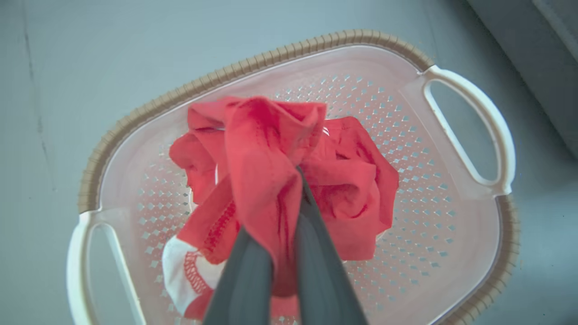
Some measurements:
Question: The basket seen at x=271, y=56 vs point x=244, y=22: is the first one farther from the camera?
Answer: nope

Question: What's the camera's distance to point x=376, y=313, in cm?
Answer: 17.7 cm

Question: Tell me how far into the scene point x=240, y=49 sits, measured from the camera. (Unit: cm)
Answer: 36.3 cm

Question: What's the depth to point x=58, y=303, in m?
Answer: 0.281 m

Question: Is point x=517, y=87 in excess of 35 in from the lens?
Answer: nope

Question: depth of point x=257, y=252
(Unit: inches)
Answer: 2.4 in

